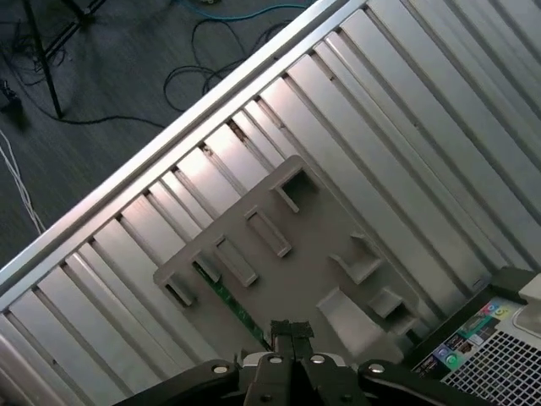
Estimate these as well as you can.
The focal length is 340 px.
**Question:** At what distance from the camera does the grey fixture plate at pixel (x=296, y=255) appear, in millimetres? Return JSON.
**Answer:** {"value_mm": 362}

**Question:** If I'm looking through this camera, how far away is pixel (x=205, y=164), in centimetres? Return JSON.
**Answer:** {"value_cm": 36.6}

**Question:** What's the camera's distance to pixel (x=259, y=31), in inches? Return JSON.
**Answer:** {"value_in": 47.0}

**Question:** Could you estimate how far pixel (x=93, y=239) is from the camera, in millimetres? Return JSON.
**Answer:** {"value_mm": 367}

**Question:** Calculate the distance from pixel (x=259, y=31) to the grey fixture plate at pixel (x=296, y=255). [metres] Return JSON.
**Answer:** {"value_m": 1.079}

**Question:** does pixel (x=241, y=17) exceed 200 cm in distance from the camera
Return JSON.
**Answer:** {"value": false}

